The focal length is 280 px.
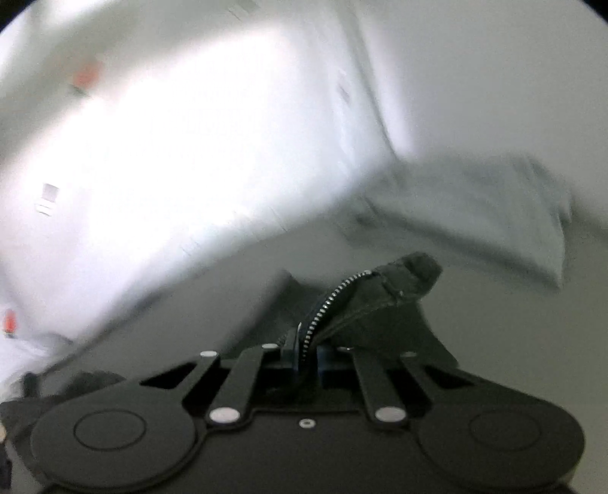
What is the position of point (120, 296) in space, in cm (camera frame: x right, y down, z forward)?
(-38.8, 7.9, 46.9)

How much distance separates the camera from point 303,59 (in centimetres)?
44.3

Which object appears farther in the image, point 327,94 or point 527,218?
point 327,94

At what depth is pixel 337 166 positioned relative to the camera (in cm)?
55.8

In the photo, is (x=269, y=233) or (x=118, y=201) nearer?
(x=118, y=201)

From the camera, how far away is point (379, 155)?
608 millimetres

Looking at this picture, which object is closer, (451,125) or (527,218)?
(527,218)

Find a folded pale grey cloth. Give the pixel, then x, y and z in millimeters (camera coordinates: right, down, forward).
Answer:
[475, 220], at (239, -54, 357)

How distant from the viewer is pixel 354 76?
0.504 m

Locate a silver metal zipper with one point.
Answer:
(326,307)

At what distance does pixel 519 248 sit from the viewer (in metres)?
0.299

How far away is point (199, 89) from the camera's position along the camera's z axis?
38.8cm

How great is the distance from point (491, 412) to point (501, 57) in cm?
52.9

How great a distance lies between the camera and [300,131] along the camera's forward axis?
19.81 inches

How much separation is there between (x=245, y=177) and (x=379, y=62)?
406 millimetres

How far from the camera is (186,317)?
434mm

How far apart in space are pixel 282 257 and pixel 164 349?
0.840 ft

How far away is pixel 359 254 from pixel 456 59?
41.8 cm

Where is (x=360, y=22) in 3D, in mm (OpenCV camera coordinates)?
(110, -535, 463)
